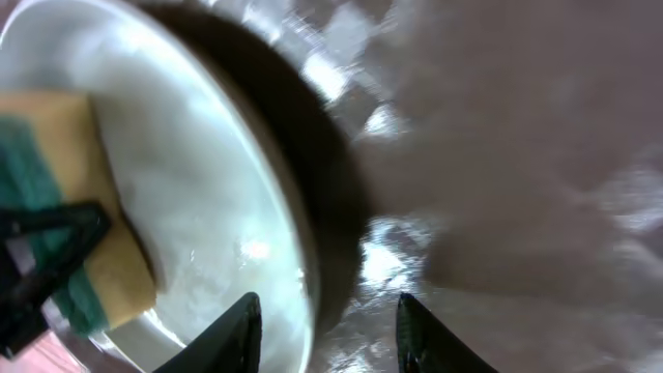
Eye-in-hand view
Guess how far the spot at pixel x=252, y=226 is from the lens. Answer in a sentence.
It's roughly 12.9 centimetres from the lens.
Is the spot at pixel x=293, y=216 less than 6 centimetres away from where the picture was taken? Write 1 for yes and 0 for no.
0
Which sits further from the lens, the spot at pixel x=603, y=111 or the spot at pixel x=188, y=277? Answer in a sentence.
The spot at pixel x=188, y=277 sits farther back.
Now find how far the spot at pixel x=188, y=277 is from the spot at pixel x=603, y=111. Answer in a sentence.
I get 16.9 centimetres.
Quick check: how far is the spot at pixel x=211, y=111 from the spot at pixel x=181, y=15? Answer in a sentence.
I'd say 3.4 centimetres.
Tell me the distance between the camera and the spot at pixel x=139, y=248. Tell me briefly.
About 17.7 centimetres.
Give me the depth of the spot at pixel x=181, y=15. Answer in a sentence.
That's 11.4 centimetres.
